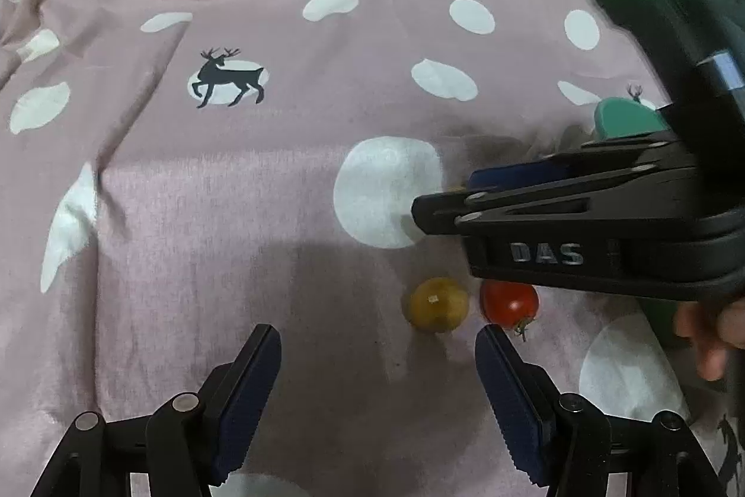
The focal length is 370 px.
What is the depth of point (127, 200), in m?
0.15
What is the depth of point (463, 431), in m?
0.14
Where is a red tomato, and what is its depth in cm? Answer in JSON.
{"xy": [508, 304], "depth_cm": 16.8}
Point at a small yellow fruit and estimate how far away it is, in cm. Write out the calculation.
Position in the image: (439, 304)
Edges: (408, 304), (468, 304)
Size in the image = 468 - 408 = 60 px
Physical size ~ 2.8 cm
Distance from the camera = focal length * physical size / size in the image = 370 * 2.8 / 60 = 17.3 cm
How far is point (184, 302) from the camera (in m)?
0.15
